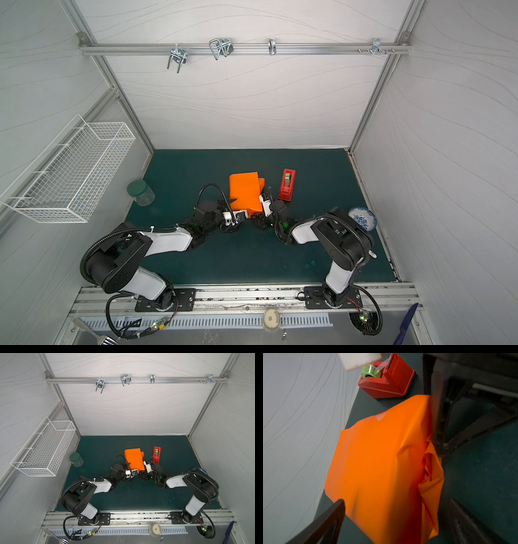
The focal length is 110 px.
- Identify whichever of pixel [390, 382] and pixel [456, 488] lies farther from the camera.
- pixel [390, 382]
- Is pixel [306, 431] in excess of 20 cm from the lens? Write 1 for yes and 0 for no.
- 1
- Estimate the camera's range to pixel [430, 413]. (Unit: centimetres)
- 10.4 cm
